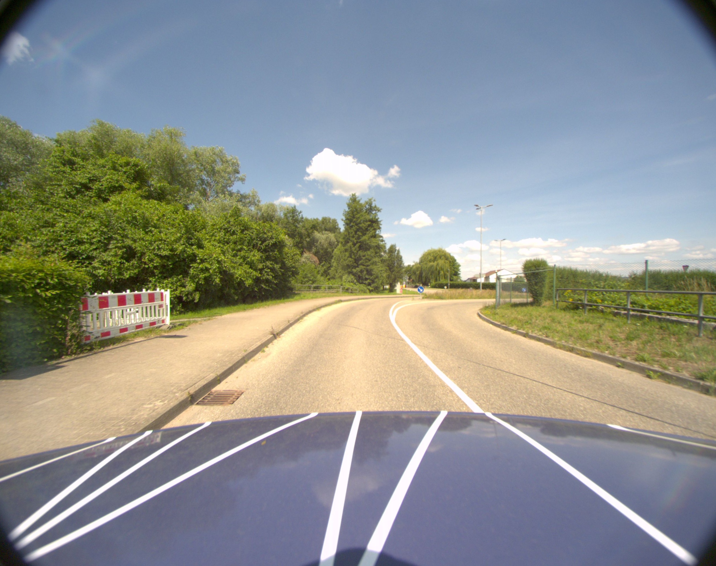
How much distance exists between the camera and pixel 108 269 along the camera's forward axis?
30.3ft

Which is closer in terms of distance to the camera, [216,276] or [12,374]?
[12,374]

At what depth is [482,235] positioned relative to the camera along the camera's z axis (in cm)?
2806

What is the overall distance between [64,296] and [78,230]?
836cm

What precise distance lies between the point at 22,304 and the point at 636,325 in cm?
1359

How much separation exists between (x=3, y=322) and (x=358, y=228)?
37.4 metres

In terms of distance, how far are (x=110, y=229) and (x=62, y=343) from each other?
7.20m

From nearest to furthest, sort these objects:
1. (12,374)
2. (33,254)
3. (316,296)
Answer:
(12,374) → (33,254) → (316,296)

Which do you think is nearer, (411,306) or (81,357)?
(81,357)

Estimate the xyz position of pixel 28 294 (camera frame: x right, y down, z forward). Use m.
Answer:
(-5.30, 0.14, 4.02)

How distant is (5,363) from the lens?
3724 millimetres

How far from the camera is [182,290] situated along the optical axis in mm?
10928

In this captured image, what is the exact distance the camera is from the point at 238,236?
49.5ft

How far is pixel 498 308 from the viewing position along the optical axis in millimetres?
14496

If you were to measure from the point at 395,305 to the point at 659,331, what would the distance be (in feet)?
40.7

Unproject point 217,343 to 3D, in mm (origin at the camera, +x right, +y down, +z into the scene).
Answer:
(-3573, 1447, 6318)

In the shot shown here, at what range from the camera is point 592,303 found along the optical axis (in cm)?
1004

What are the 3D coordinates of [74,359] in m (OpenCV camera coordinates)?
(-5.25, 1.35, 4.63)

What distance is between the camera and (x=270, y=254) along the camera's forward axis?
16.7m

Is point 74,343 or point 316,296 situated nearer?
point 74,343

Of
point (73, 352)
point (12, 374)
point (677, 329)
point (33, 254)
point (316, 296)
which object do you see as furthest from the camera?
point (316, 296)

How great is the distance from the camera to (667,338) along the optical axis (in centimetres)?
579

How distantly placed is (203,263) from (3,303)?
8189 millimetres
